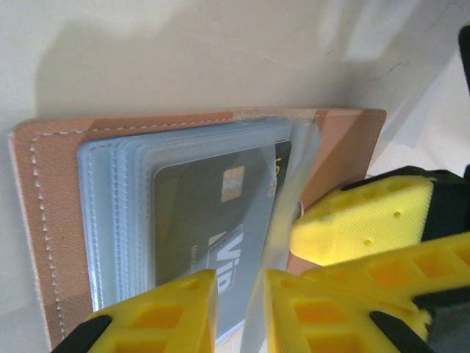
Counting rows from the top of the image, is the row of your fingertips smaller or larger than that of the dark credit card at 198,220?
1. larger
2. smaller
1.
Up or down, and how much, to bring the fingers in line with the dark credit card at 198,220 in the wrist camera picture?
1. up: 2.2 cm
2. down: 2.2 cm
1.
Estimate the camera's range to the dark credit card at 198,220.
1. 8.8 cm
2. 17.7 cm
1.
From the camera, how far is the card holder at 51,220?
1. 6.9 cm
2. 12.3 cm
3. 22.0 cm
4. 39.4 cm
1.
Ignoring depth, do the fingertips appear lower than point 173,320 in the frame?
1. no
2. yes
1.
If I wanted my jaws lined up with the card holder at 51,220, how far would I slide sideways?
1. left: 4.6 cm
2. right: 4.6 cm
1.
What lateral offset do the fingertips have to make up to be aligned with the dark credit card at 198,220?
left: 1.3 cm
